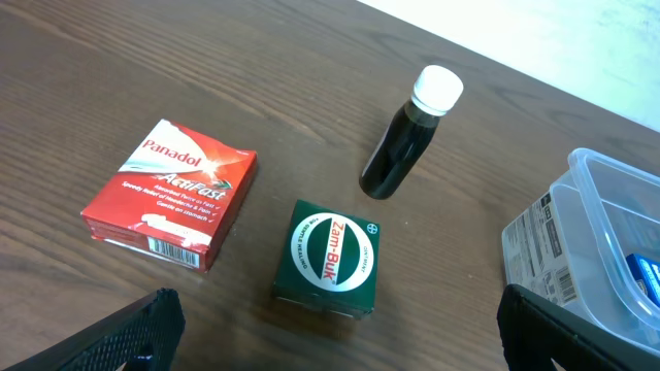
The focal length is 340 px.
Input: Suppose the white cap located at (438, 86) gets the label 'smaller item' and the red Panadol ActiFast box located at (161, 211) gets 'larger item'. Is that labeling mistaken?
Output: no
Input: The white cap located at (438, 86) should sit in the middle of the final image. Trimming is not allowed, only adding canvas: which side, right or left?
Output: right
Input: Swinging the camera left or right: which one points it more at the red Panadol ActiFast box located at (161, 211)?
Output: left
